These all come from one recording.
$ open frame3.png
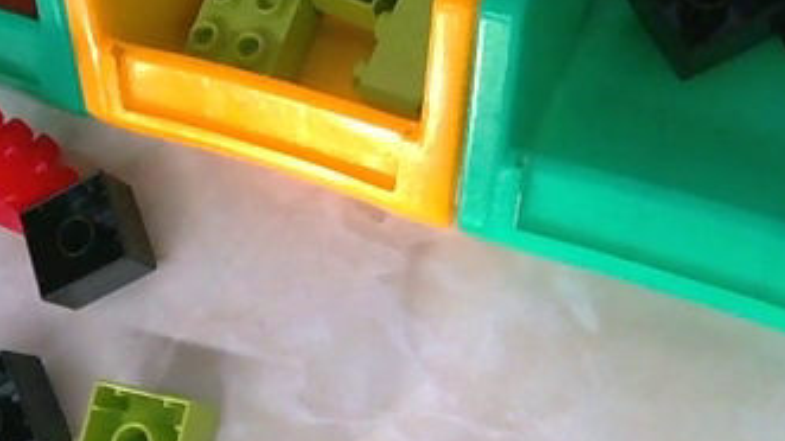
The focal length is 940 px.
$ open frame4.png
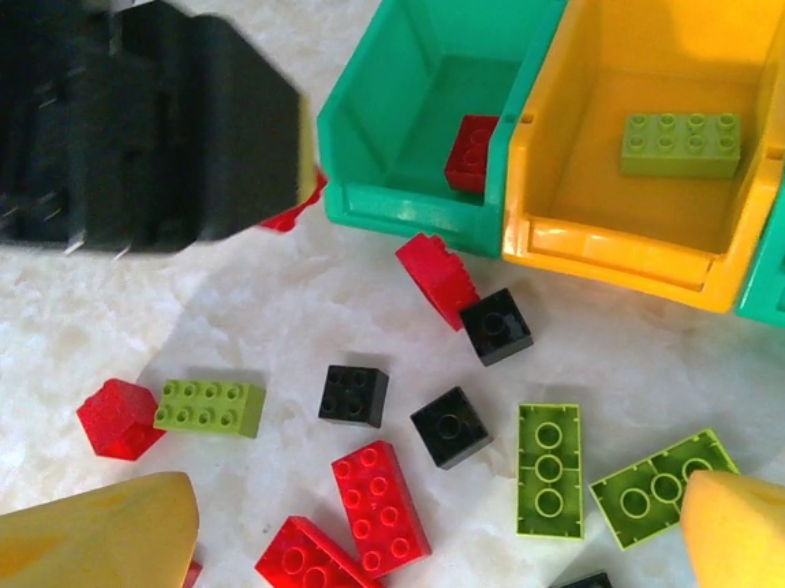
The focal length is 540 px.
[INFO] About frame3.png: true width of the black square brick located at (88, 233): 3.6 centimeters
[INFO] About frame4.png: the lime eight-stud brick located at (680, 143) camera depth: 31.0 centimeters
